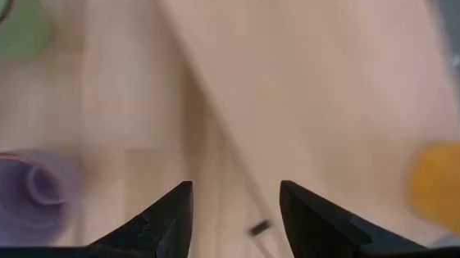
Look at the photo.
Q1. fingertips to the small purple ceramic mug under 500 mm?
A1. Yes.

